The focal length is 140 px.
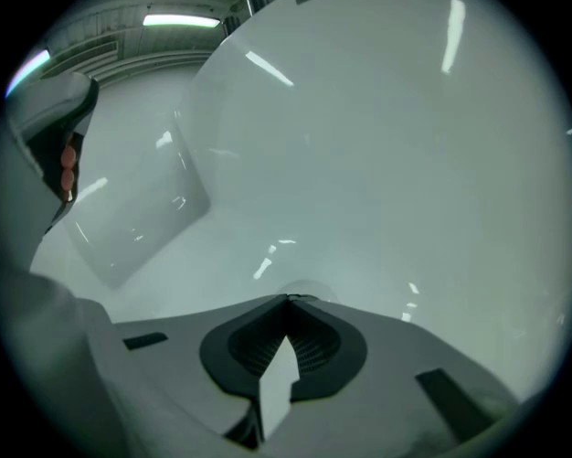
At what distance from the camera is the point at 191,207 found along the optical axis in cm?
45.3

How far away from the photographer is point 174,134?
1.317 feet

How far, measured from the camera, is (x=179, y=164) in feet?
1.435

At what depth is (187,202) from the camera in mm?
452

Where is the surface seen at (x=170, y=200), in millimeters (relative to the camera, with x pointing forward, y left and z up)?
(433, 443, 106)

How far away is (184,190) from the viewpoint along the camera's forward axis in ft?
1.480

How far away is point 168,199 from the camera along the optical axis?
1.412ft

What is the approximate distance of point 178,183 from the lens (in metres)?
0.444

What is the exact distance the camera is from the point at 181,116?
0.364 metres

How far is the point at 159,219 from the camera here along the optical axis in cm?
42.1

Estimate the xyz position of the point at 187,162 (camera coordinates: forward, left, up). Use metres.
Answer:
(0.454, 0.396, 0.266)

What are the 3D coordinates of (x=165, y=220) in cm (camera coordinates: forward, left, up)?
(42.8, 45.7, 2.9)
